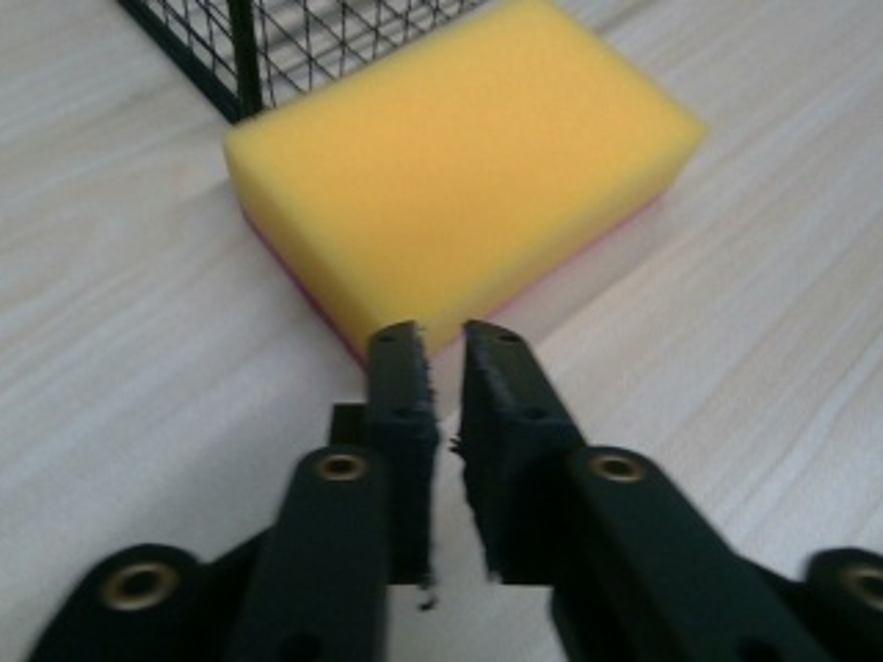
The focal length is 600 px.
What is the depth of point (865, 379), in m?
0.163
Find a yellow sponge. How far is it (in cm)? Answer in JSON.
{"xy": [442, 172], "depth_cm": 14.7}
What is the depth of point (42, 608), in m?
0.126
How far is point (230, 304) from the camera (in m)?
0.159
